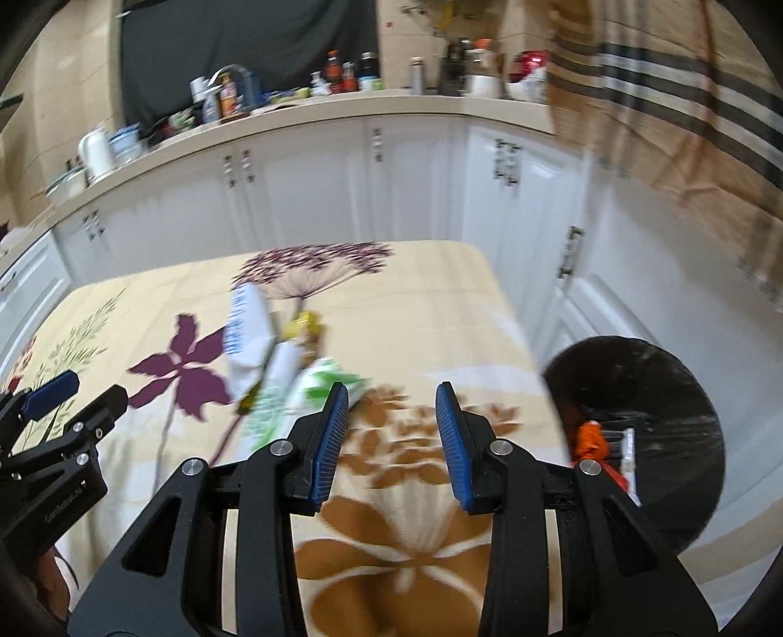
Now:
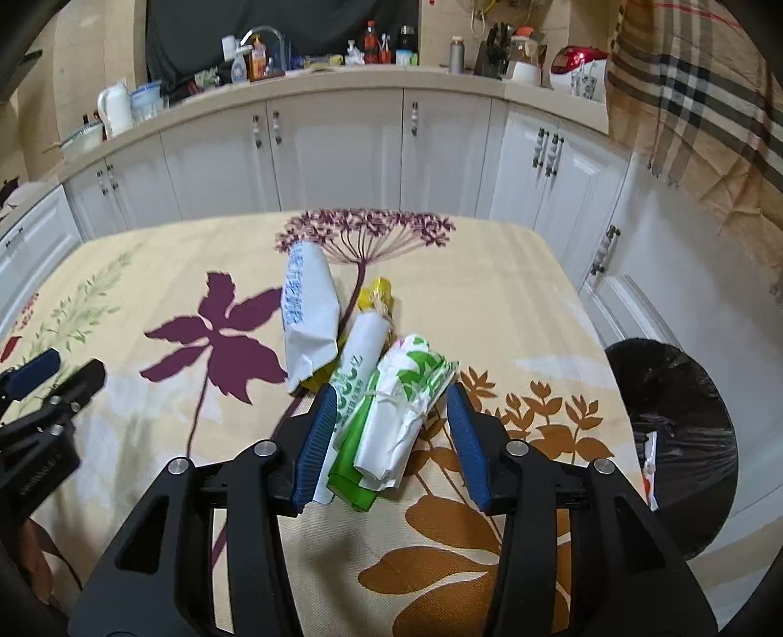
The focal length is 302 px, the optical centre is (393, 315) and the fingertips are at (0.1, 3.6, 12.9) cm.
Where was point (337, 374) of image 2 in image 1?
[260, 394]
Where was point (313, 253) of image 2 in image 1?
[252, 293]
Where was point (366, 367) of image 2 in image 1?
[283, 386]
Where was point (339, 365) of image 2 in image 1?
[263, 387]
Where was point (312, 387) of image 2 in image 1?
[249, 406]
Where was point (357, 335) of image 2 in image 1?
[277, 361]
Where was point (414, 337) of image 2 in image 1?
[326, 359]
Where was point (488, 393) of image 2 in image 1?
[398, 405]
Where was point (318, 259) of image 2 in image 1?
[256, 298]
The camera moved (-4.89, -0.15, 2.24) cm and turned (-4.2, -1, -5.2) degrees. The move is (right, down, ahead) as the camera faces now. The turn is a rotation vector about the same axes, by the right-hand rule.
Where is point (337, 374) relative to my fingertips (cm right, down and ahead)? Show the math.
Match in image 1: (260, 394)
Lens distortion: too large to triangulate
Estimated depth ≈ 13.9 cm
Right of the camera = (x - centre x) × depth / focal length = (337 - 393) × 13.9 / 302 = -2.6 cm
Down from the camera = (y - centre y) × depth / focal length = (374 - 315) × 13.9 / 302 = 2.7 cm
From the fingertips = (right, down, depth) - fingertips = (-2.6, 2.7, 13.9) - (0.1, 3.6, 12.9) = (-2.7, -0.9, 1.0) cm
Would the fingertips close on that exact spot? maybe
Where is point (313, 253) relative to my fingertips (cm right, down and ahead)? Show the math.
Match in image 1: (252, 293)
Lens distortion: too large to triangulate
Estimated depth ≈ 19.7 cm
Right of the camera ≈ -5.4 cm
Down from the camera ≈ -4.2 cm
From the fingertips = (right, down, depth) - fingertips = (-5.4, -4.2, 19.7) - (0.1, 3.6, 12.9) = (-5.5, -7.8, 6.8) cm
Would the fingertips close on that exact spot? no
